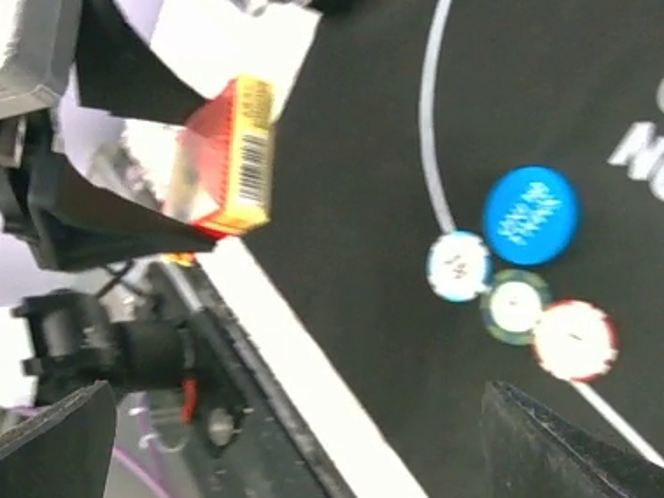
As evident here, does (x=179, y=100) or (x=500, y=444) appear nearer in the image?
(x=500, y=444)

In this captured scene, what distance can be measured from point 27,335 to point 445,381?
1.020 feet

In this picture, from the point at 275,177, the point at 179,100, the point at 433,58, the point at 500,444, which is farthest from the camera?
the point at 275,177

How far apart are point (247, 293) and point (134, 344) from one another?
0.11m

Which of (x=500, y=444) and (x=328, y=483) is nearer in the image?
(x=500, y=444)

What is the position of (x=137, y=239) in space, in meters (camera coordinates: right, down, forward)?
(-0.090, -0.004, 0.317)

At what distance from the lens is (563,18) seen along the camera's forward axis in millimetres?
355

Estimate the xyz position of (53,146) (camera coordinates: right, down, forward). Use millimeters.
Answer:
(-123, -45, 306)

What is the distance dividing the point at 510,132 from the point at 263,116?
0.456ft

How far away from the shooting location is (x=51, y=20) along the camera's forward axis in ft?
0.68

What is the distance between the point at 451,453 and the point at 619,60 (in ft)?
0.74

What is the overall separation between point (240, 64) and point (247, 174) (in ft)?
0.96

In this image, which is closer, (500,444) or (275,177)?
(500,444)

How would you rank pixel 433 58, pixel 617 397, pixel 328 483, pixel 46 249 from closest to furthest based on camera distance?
pixel 46 249 → pixel 617 397 → pixel 433 58 → pixel 328 483

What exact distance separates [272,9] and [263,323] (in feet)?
0.79

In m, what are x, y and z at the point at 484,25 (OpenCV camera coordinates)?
(0.084, -0.123, 0.392)

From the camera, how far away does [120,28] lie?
302mm

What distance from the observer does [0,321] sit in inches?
19.65

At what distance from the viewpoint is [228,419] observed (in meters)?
0.56

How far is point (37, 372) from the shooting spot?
1.616ft

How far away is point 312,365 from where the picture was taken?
1.600 ft

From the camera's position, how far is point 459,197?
1.307 ft

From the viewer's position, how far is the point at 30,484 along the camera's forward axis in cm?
10.3
